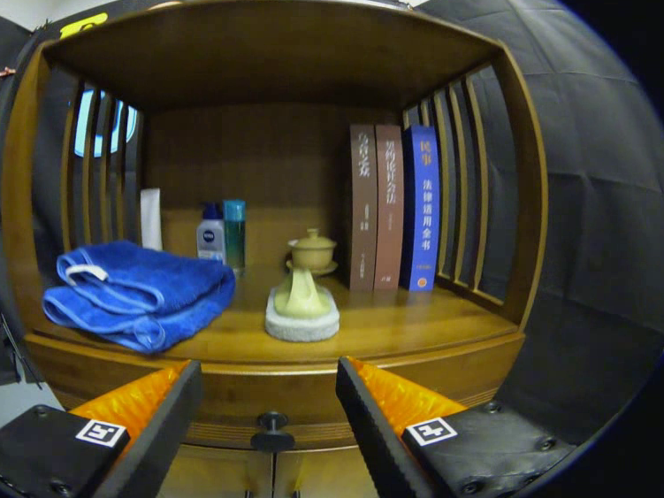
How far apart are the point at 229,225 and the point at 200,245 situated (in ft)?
0.276

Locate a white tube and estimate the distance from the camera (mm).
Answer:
(150, 218), 413 mm

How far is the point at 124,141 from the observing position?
36.1cm

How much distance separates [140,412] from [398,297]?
0.348 m

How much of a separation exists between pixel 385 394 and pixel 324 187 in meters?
0.474

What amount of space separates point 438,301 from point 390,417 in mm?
308

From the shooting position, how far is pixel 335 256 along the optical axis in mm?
518

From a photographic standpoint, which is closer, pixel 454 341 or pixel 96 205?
pixel 454 341

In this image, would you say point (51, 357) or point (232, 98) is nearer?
point (51, 357)

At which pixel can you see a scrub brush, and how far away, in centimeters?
[302, 307], 26.1 centimeters

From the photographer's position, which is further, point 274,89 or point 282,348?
point 274,89

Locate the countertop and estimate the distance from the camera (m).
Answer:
(388, 329), 0.285 m

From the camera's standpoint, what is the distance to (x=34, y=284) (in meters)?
0.176

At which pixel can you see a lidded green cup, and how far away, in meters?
(312, 252), 0.456 meters

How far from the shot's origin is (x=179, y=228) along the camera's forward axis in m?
0.493

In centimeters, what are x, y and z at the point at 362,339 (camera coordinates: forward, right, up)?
(26.2, 3.2, -9.7)

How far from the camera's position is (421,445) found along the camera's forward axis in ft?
0.198

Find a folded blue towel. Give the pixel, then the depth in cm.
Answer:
[136,294], 22.2 cm

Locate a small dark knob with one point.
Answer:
(272, 425)

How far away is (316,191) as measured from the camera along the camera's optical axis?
1.743 ft

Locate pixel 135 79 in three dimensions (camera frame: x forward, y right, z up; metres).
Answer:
(0.275, -0.265, 0.290)

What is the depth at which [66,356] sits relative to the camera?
161 mm

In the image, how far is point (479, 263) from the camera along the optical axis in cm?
35.3
